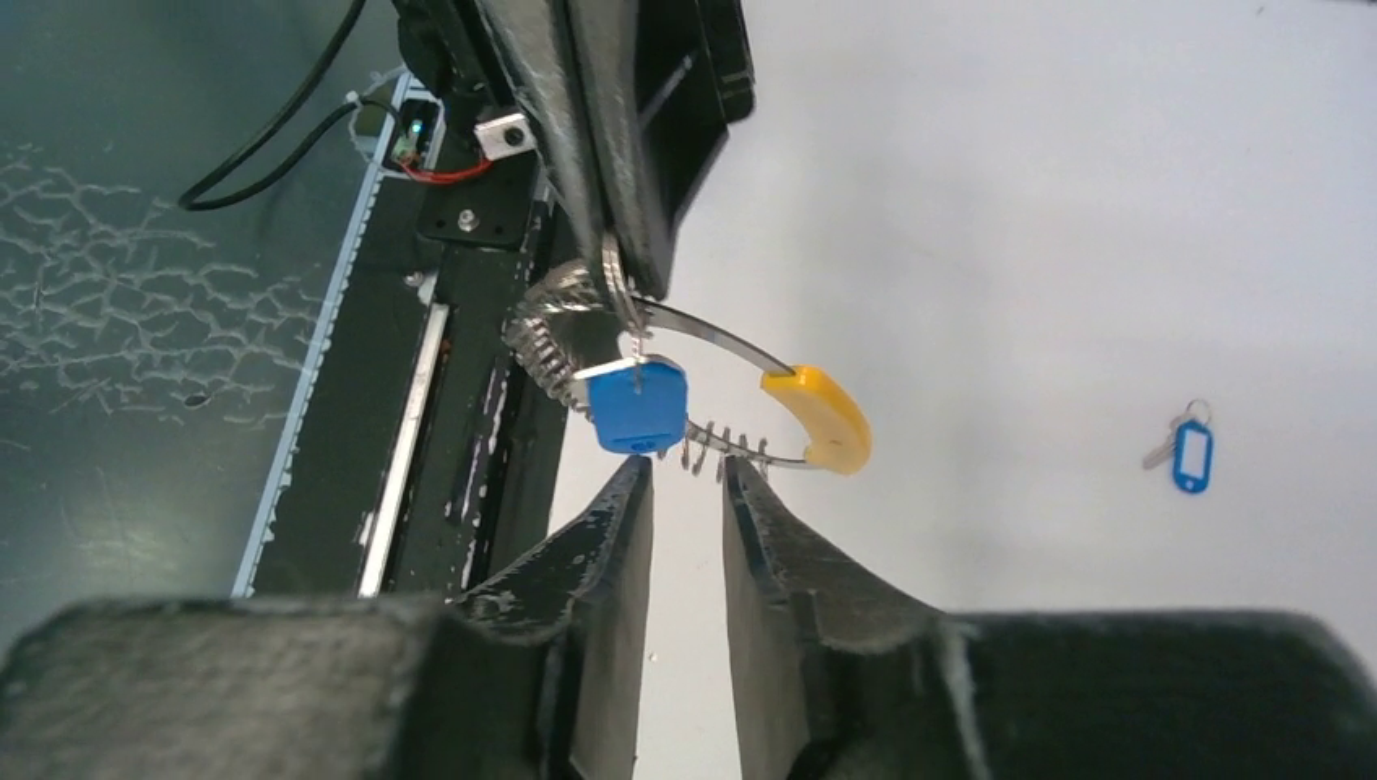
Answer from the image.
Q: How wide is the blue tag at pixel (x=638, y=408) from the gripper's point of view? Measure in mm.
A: It measures about 23 millimetres.
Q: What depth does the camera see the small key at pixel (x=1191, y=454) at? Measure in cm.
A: Roughly 44 centimetres from the viewpoint.
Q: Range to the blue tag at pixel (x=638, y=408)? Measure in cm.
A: Close to 16 centimetres.
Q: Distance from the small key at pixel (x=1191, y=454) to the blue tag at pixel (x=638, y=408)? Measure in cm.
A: Roughly 44 centimetres in a straight line.
